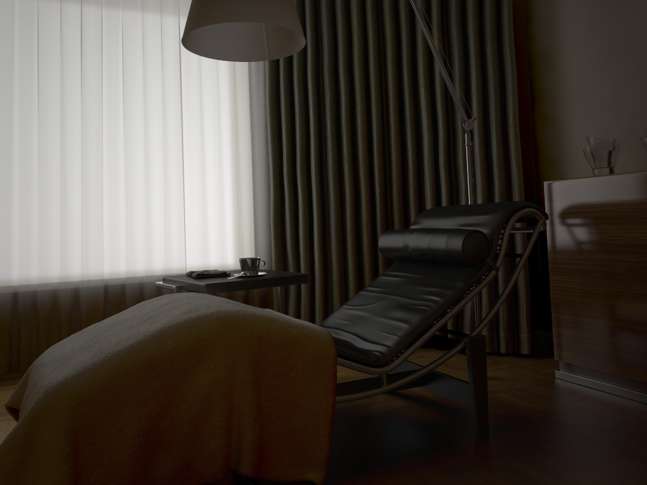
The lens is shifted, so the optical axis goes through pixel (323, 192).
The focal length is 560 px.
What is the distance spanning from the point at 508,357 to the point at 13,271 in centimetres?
265

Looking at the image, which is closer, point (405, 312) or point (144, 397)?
point (144, 397)

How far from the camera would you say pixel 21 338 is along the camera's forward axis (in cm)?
291

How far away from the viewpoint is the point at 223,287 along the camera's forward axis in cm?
229

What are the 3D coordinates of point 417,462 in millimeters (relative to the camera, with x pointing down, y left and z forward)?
(828, -287, 1709)

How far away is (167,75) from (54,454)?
8.02 feet

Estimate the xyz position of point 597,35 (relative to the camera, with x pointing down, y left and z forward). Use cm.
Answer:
(-79, -138, 282)

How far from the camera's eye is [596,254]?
7.64ft

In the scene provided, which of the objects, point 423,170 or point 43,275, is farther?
point 423,170

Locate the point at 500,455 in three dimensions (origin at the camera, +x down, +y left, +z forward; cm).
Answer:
(82, -55, 174)

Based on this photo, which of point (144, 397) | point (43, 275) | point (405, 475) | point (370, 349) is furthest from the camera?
point (43, 275)

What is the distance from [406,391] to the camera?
2.42 metres

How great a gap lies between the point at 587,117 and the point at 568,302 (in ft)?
3.29

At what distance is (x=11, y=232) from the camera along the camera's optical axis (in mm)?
2935

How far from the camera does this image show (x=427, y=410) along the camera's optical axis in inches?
85.7

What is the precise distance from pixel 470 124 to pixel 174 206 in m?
1.76

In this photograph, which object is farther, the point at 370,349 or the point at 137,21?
the point at 137,21

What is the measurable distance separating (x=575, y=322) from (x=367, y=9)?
6.78 feet

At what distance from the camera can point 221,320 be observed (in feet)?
5.01

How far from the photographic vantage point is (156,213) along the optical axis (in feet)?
10.7

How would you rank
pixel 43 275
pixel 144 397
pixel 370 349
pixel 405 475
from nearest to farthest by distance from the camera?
pixel 144 397 → pixel 405 475 → pixel 370 349 → pixel 43 275

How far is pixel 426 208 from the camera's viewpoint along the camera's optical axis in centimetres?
323

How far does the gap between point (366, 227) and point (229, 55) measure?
1.42 m
